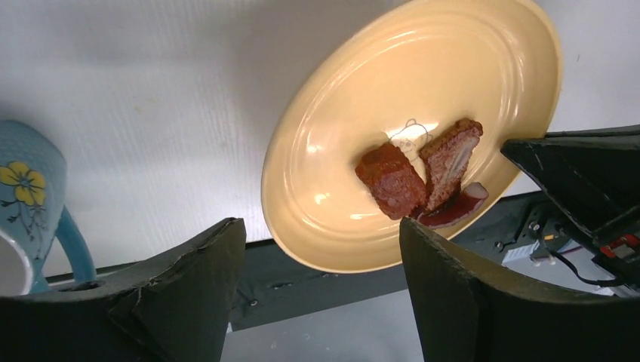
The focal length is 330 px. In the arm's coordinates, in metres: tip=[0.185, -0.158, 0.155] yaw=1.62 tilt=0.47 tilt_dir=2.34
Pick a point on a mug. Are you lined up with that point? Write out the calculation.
Mug: pixel (36, 220)
Spot straight below the gripper: (292, 172)
Error right in the picture ≈ -0.129 m
Error up in the picture ≈ -0.007 m
Picture right, in the arm's axes = (cos(yaw), sin(yaw)) = (cos(1.62), sin(1.62)) = (-0.049, 0.999)
Picture up, in the arm's axes = (-sin(yaw), cos(yaw)) = (-0.999, -0.049)
Move = error right × picture right + error up × picture up = -0.129 × (-0.049, 0.999) + (-0.007) × (-0.999, -0.049) = (0.013, -0.129) m
Target = tip + move = (0.185, -0.158) + (0.013, -0.129) = (0.198, -0.287) m
Distance to move = √(0.013² + (-0.129)²) = 0.130 m
Lined up (within 0.02 m)? 0.130 ≥ 0.02, so no
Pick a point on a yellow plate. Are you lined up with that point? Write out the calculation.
Yellow plate: pixel (454, 59)
Spot straight below the gripper: (292, 172)
Error right in the picture ≈ 0.102 m
Error up in the picture ≈ 0.054 m
Picture right, in the arm's axes = (cos(yaw), sin(yaw)) = (cos(1.62), sin(1.62)) = (-0.049, 0.999)
Picture up, in the arm's axes = (-sin(yaw), cos(yaw)) = (-0.999, -0.049)
Move = error right × picture right + error up × picture up = 0.102 × (-0.049, 0.999) + 0.054 × (-0.999, -0.049) = (-0.059, 0.099) m
Target = tip + move = (0.185, -0.158) + (-0.059, 0.099) = (0.126, -0.059) m
Distance to move = √((-0.059)² + 0.099²) = 0.115 m
Lined up (within 0.02 m)? 0.115 ≥ 0.02, so no
